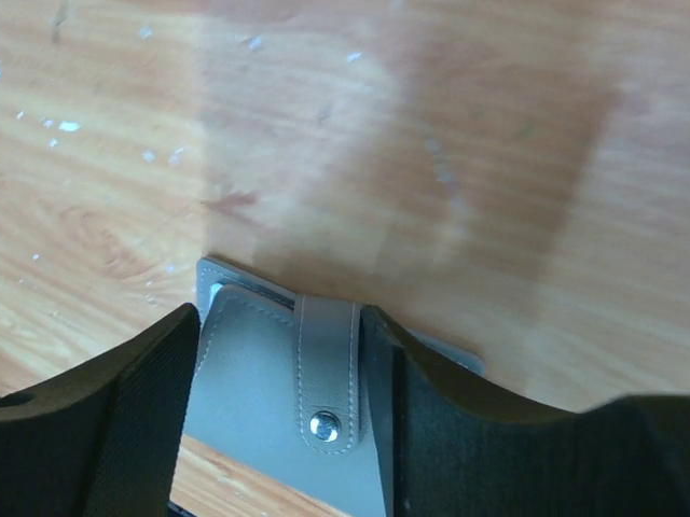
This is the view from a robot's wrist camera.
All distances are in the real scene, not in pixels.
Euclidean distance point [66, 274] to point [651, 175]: 0.22m
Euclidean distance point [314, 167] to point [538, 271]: 0.07m
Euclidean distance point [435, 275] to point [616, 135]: 0.06m
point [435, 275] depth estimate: 0.14m
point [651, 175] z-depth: 0.11m
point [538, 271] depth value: 0.13m
